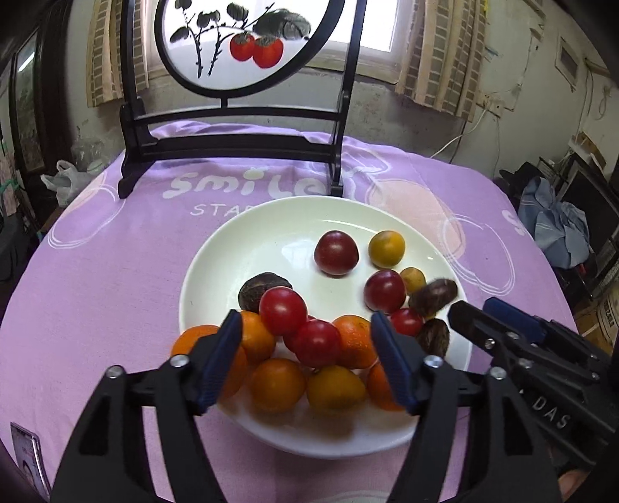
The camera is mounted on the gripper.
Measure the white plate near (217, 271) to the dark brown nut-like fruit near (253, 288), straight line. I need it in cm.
5.0cm

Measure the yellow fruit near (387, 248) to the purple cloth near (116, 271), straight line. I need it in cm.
29.2cm

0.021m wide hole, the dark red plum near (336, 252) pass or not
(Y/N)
N

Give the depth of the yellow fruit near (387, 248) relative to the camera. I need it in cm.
22.5cm

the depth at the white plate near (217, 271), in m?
0.205m

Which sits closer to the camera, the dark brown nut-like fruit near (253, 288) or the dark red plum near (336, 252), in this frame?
The dark brown nut-like fruit

